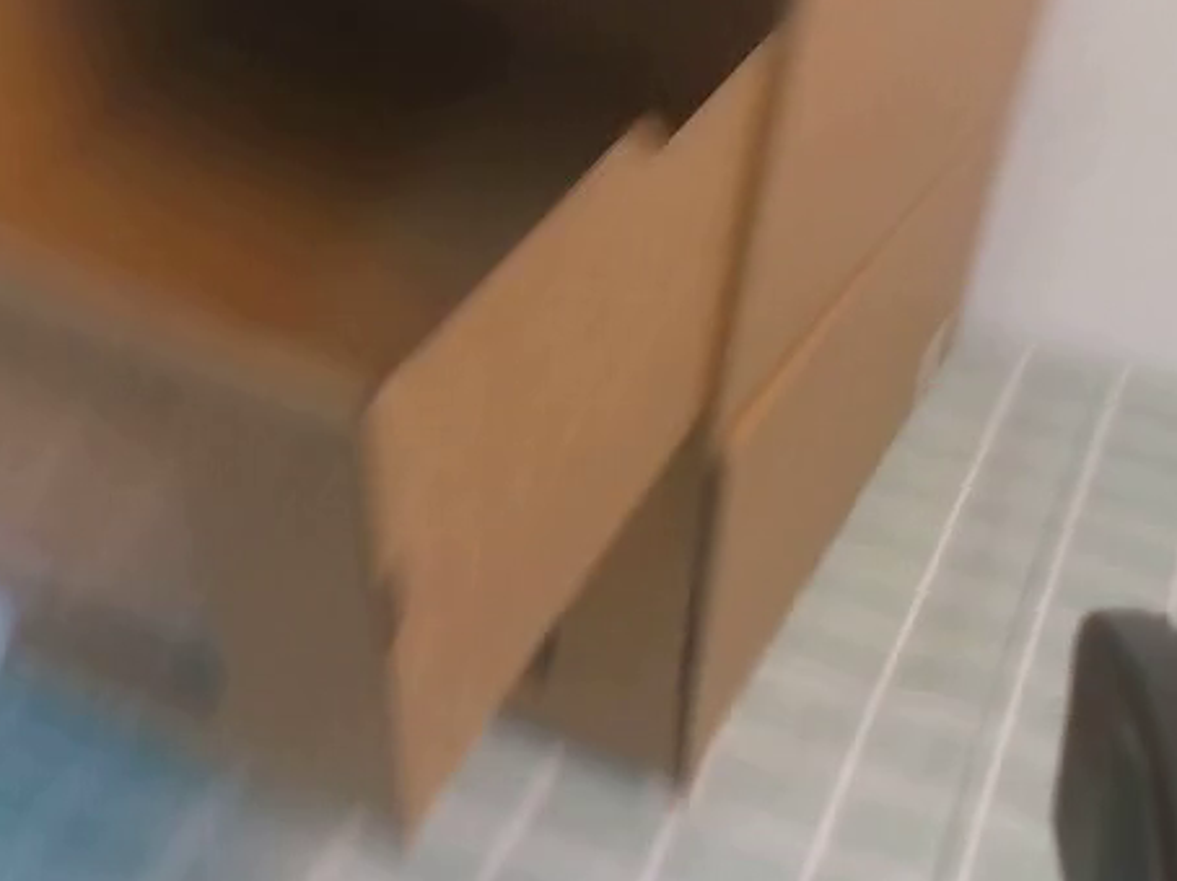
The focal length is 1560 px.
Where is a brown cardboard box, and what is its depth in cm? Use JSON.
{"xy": [644, 669], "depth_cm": 51.3}
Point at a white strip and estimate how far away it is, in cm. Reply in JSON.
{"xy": [1110, 405], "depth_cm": 74.9}
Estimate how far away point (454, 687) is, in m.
0.35
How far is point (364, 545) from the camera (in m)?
0.29
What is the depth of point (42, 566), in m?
0.36
